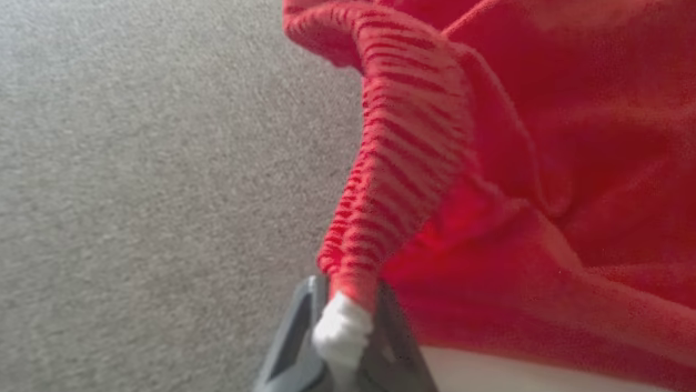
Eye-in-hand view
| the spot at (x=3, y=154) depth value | 12.1 cm |
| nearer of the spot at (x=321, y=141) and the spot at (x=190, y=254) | the spot at (x=190, y=254) |
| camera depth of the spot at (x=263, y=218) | 11.9 cm |
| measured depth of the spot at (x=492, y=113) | 11.4 cm |
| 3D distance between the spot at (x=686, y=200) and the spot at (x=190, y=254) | 10.7 cm |
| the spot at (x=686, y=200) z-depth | 11.8 cm |
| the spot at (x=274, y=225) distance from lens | 11.8 cm |
